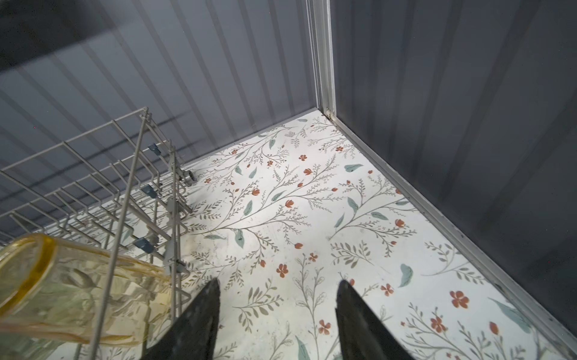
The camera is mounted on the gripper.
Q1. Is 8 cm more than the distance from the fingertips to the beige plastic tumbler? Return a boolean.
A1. false

